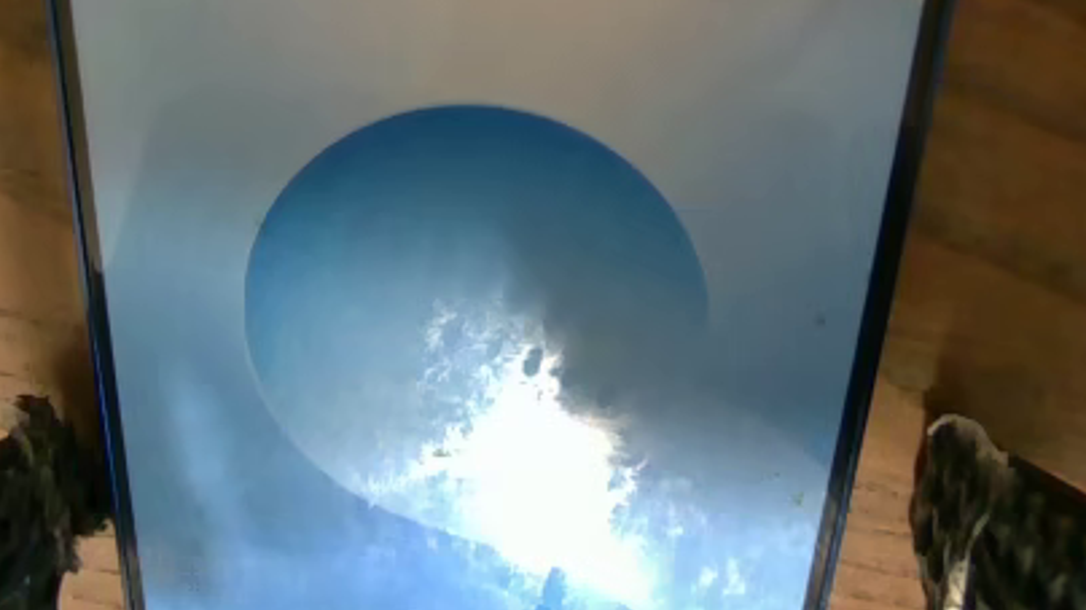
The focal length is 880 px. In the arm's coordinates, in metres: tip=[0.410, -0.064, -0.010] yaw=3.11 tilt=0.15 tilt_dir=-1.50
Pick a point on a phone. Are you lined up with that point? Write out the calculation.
Phone: pixel (498, 6)
Where the gripper would land: (500, 489)
Offset right in the image ≈ -0.001 m
Offset up in the image ≈ 0.052 m
Image right, in the arm's axes = (cos(yaw), sin(yaw)) = (cos(3.11), sin(3.11)) = (-1.000, 0.032)
Image up, in the arm's axes = (-sin(yaw), cos(yaw)) = (-0.032, -1.000)
Move = offset right × image right + offset up × image up = -0.001 × (-1.000, 0.032) + 0.052 × (-0.032, -1.000) = (-0.001, -0.052) m
Target = tip + move = (0.410, -0.064) + (-0.001, -0.052) = (0.409, -0.116) m
Distance to move = √((-0.001)² + (-0.052)²) = 0.052 m
Lined up (within 0.02 m)? 0.052 ≥ 0.02, so no
